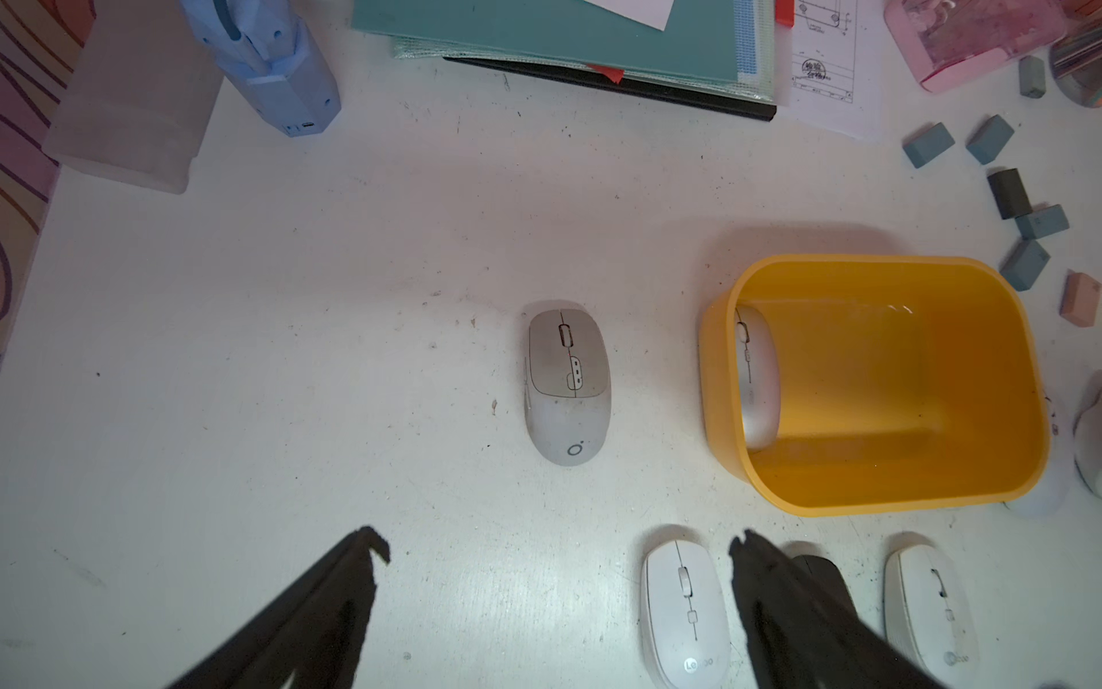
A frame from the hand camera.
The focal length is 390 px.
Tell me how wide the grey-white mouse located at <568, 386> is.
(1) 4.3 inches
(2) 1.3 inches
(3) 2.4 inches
(3) 2.4 inches
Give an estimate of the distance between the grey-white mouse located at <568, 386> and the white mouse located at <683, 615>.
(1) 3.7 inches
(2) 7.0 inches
(2) 7.0 inches
